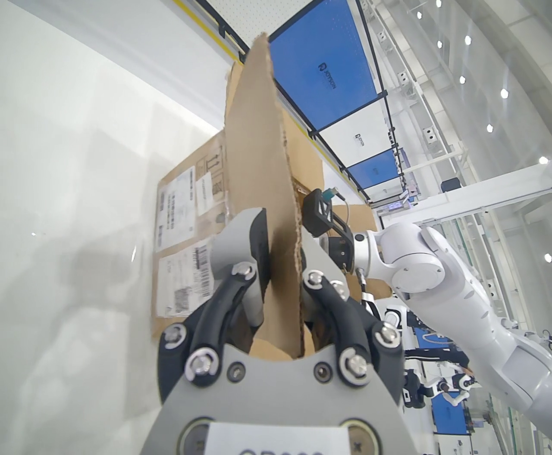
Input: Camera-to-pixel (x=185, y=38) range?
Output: Close to 1.42 metres.
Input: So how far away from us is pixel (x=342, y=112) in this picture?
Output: Approximately 2.81 metres.
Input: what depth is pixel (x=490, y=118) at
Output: Depth: 4.32 metres.
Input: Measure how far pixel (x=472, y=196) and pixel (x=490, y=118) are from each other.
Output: Roughly 1.89 metres.
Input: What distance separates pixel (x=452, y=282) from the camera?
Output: Around 0.29 metres.
